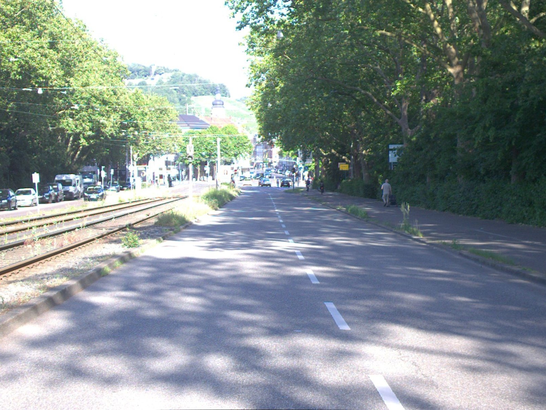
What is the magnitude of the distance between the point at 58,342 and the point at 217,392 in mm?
3207

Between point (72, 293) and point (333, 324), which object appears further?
point (72, 293)

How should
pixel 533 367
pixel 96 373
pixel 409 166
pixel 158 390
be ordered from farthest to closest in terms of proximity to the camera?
1. pixel 409 166
2. pixel 533 367
3. pixel 96 373
4. pixel 158 390

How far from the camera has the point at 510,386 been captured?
9.26m

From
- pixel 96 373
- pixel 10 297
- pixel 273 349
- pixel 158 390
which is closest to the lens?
pixel 158 390

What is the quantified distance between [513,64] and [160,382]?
107 feet

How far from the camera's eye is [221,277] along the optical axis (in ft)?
64.8

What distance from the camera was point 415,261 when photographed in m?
25.0

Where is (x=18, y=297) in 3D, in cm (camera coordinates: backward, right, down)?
(-1506, -328, 118)

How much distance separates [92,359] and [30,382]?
1.39 metres

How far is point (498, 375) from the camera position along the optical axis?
32.2 ft

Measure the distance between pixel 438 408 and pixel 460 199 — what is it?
44961mm

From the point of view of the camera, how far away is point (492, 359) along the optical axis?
35.3ft

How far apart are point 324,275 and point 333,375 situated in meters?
10.7

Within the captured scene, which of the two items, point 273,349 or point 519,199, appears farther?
point 519,199

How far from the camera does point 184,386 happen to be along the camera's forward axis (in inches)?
358

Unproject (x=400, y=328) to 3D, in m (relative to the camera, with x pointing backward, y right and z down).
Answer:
(-13.03, 1.41, 1.37)

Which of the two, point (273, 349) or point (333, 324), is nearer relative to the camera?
point (273, 349)

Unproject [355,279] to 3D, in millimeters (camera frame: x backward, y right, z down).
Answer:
(-19838, 1392, 1252)

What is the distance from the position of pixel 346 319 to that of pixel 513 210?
2928cm

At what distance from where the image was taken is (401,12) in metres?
54.6

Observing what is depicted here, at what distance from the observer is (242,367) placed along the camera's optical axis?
32.9 ft

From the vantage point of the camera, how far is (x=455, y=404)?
8.47 metres
